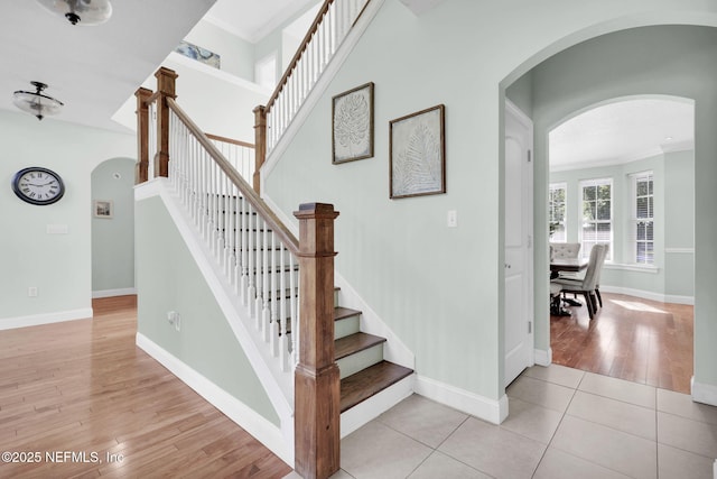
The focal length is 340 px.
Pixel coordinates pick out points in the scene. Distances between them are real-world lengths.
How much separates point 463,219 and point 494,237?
235 mm

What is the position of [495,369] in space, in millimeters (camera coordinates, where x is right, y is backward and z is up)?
(833, -2055, -789)

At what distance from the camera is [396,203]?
2.53 meters

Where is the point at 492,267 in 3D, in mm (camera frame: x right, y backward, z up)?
(815, -2061, -171)

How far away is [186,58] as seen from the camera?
5.25 meters

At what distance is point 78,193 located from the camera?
4.61 m

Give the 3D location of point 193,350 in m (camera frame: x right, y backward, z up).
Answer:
(-1.24, -2.53, -0.83)

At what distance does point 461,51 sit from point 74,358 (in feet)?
13.5

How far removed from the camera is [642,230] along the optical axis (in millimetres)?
6391

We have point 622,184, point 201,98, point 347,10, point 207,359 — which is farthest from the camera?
point 622,184

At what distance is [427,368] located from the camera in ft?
7.77

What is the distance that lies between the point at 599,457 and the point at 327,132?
2.86 meters

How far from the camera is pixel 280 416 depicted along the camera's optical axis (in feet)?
5.78

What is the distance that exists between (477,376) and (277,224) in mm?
1547

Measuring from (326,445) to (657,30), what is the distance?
3.36 metres

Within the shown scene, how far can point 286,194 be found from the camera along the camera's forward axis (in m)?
3.45

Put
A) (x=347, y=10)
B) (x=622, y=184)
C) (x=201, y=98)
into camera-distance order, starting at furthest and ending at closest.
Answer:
1. (x=622, y=184)
2. (x=201, y=98)
3. (x=347, y=10)

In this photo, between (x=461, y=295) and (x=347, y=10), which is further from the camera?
(x=347, y=10)

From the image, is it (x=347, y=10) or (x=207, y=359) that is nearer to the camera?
(x=207, y=359)

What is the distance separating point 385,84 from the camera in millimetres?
2604

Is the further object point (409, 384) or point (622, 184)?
point (622, 184)

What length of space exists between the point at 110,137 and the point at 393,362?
5.00 m

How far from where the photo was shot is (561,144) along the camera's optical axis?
559cm
